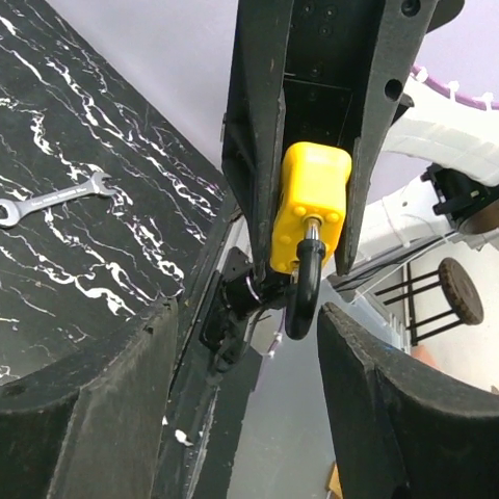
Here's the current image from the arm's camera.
Query: how far left or right do the fingers have to go to be in line with the dark shackle
A rough figure will do.
Result: 2 cm right or so.
